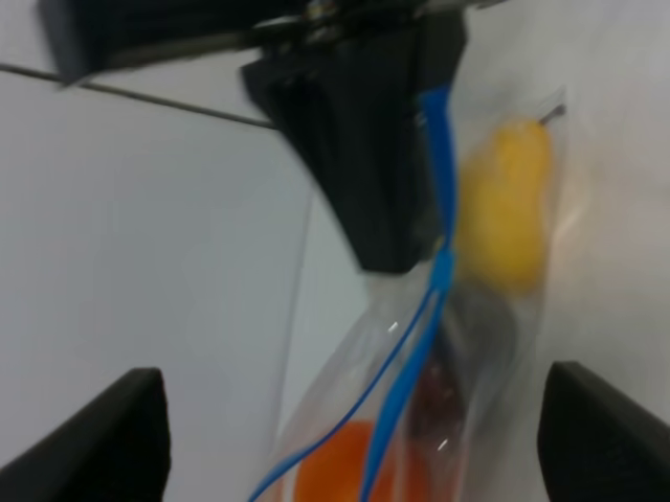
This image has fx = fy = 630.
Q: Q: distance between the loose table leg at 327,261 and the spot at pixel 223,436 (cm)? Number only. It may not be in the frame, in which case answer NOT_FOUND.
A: NOT_FOUND
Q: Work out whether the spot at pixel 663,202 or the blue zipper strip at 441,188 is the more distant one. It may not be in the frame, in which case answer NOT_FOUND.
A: spot at pixel 663,202
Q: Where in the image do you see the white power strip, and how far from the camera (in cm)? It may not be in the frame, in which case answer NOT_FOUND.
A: NOT_FOUND
